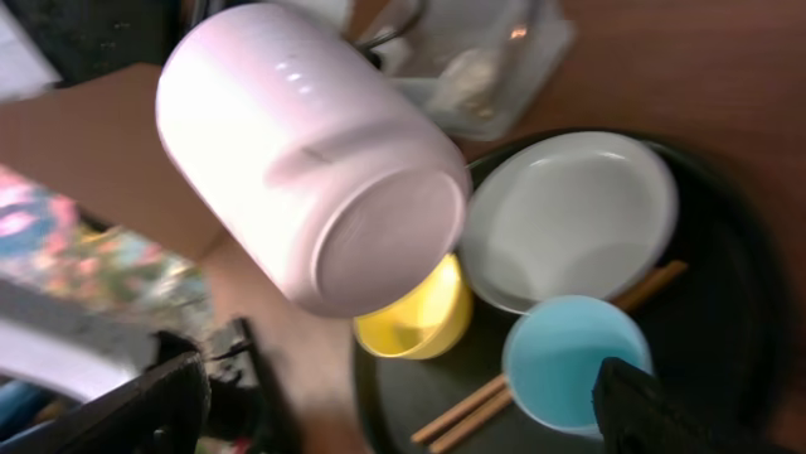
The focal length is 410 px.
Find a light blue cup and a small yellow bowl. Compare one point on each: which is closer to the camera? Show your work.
Light blue cup: at (574, 329), depth ≈ 26.0 cm
Small yellow bowl: at (416, 328), depth ≈ 42.3 cm
Compare the depths: 26.0 < 42.3
Closer to the camera: light blue cup
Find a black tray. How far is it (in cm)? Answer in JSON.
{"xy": [712, 322], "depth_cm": 26.4}
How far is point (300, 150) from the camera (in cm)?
10.4
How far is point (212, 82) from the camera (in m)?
0.119
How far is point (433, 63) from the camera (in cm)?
70.8
